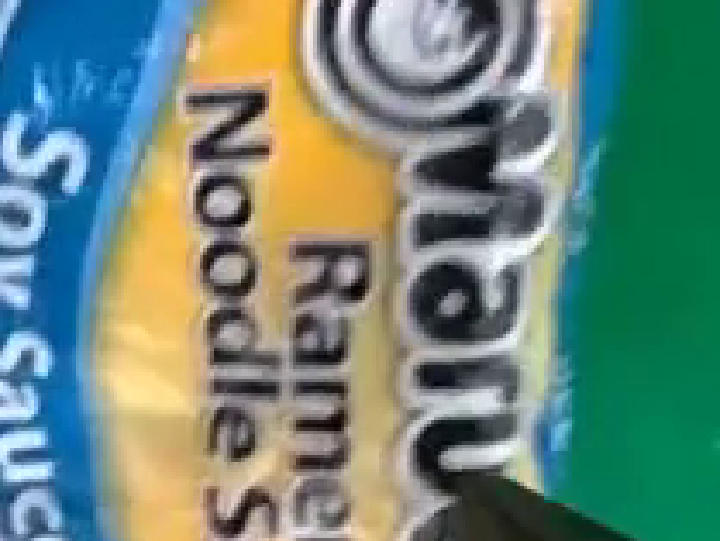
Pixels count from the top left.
The blue Soy Sauce packet at x=132, y=287 and point x=525, y=518 sit about 4.7 cm from each other.
The blue Soy Sauce packet at x=132, y=287 lies at roughly 11.7 cm from the camera.
From the lens, point x=639, y=170 is about 14.1 cm away.
Looking at point x=577, y=366 and point x=15, y=446, the camera sits closer to point x=15, y=446.
